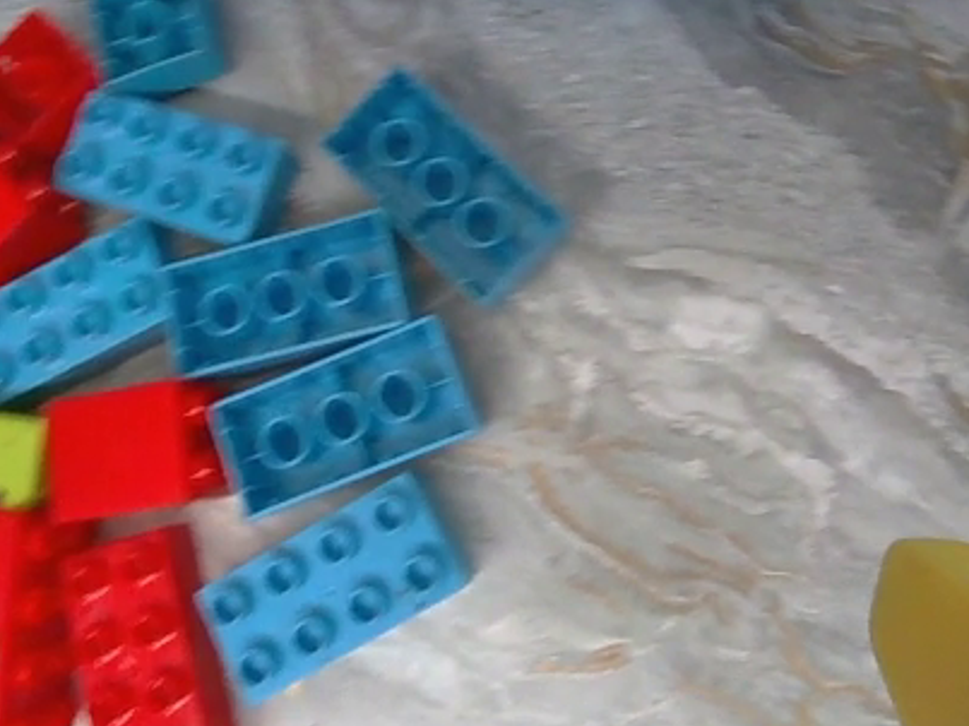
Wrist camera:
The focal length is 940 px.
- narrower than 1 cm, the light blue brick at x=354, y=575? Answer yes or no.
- No.
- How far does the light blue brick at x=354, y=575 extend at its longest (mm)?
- About 66 mm.
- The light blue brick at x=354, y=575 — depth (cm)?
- Approximately 23.4 cm.
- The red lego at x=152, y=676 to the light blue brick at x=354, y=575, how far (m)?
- Estimated: 0.060 m.
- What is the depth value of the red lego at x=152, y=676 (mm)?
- 239 mm or so.
